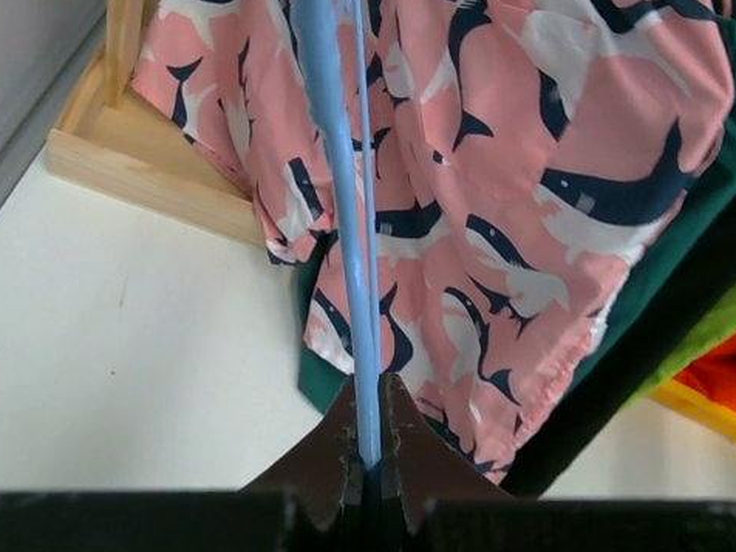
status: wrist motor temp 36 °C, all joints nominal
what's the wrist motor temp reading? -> 36 °C
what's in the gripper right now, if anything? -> a thin light blue rod-like object
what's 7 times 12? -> 84
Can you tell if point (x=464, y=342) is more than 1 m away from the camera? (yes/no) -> No.
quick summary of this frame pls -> A dark gripper is at a light blue rod-like object in front of pink fabric with a whale print.
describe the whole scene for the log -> Pink fabric printed with navy and white whales fills much of the view, with dark green fabric behind it and a light wooden frame at the upper left. A light blue rod-like object runs down in front of it to the dark gripper at the bottom. The surface behind is white, and there's some lime green and orange-red material at the right edge.
